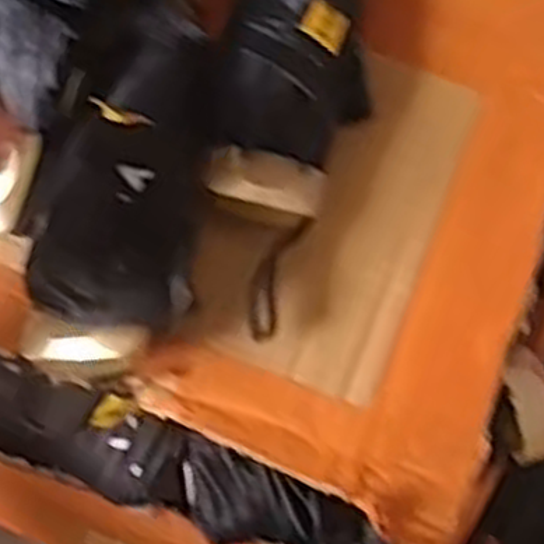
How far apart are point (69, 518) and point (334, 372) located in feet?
0.504

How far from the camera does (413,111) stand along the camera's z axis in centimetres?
51.6

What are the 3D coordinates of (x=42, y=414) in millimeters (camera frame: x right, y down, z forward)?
(-100, 62, 453)

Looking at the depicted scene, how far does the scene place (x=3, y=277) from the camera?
46.1 centimetres

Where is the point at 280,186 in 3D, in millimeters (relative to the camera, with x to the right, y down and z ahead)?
(3, -37, 460)

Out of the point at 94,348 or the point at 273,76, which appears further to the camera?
the point at 273,76

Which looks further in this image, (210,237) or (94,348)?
(210,237)

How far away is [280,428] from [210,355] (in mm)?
41

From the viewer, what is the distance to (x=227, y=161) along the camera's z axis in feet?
1.508

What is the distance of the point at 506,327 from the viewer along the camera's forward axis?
1.556 ft

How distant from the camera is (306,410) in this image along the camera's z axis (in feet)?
1.456

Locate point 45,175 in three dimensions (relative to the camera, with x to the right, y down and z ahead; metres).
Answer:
(-0.097, -0.041, 0.443)

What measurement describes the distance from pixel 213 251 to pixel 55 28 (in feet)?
0.391

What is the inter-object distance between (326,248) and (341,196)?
0.028 metres

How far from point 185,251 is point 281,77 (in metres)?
0.103

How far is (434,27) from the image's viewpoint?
0.542m

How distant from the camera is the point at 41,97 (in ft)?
1.372

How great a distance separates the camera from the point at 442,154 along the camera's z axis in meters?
0.509

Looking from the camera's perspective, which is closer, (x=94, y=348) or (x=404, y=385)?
(x=94, y=348)

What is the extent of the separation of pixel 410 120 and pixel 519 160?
5.3cm

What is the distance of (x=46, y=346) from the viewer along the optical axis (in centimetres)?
40.8
